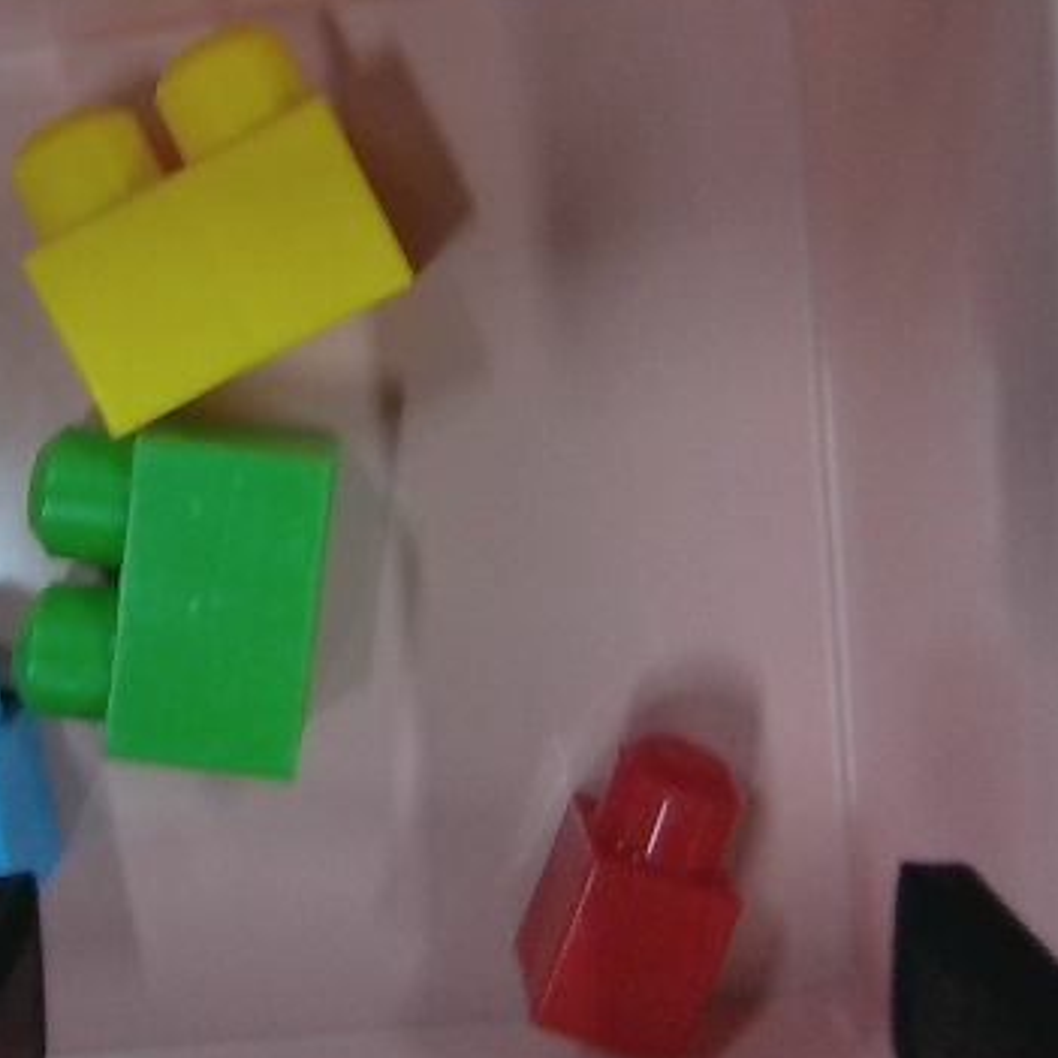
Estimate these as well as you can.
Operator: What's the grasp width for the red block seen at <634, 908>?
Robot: 38 millimetres
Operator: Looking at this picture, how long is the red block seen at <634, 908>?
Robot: 62 millimetres
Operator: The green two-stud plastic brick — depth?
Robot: 258 millimetres
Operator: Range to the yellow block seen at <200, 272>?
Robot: 251 millimetres
